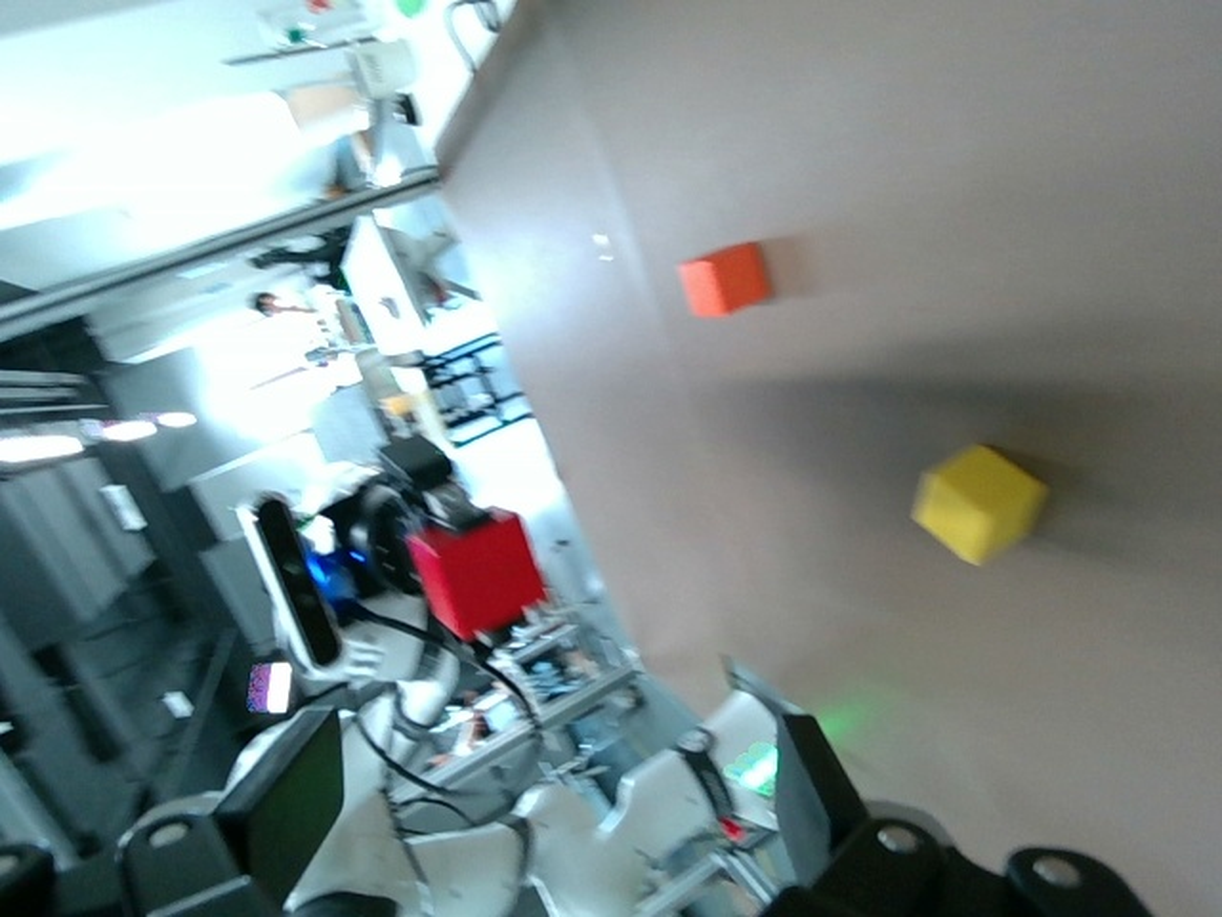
### Turned a quarter turn clockwise, would the yellow cube seen at (978,501) sit above the red block seen at (482,577) in the picture?
no

### If you cut the photo vertically between the red block seen at (482,577) and the yellow cube seen at (978,501), would the yellow cube seen at (978,501) be on the left-hand piece?
no

